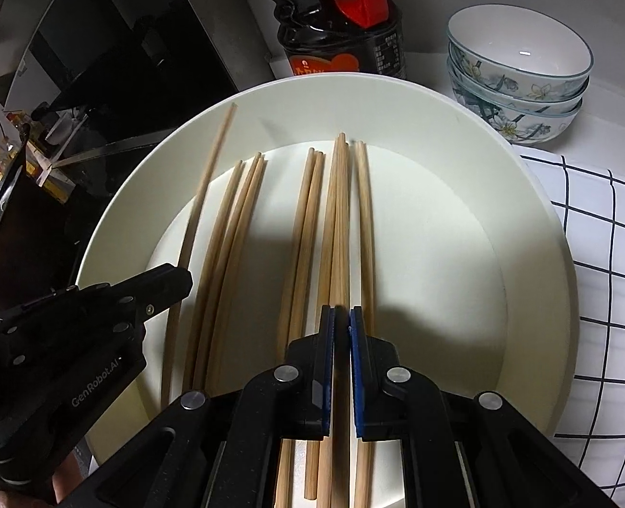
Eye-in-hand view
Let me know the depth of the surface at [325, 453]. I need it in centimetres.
12.5

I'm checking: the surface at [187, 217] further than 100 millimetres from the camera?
Yep

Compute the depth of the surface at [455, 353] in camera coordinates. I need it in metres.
0.132

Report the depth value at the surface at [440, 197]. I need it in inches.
6.7

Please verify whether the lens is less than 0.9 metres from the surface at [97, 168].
Yep

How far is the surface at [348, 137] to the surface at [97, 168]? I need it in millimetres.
514

